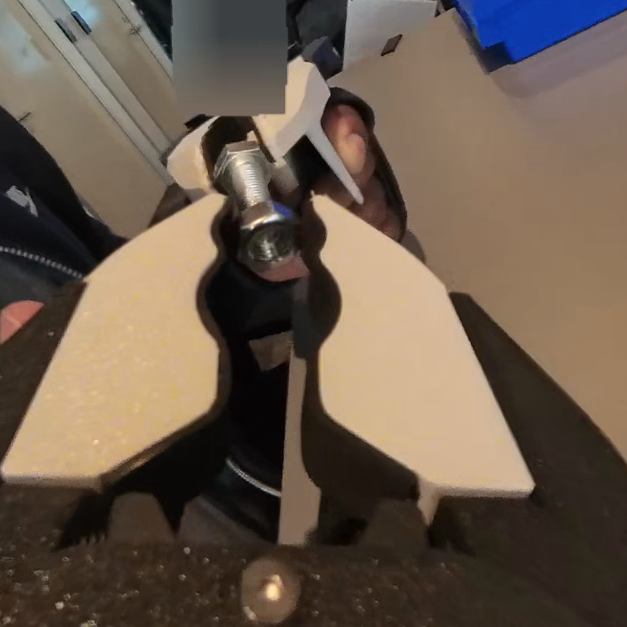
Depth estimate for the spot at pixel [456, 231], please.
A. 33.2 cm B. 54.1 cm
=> A. 33.2 cm
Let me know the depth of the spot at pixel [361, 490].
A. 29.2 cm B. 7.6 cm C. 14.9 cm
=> B. 7.6 cm
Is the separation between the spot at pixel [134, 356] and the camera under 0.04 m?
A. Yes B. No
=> B. No
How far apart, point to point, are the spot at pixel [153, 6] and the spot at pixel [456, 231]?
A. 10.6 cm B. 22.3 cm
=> B. 22.3 cm
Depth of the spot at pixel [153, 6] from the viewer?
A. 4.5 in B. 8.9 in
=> B. 8.9 in
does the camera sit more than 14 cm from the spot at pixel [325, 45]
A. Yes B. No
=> A. Yes
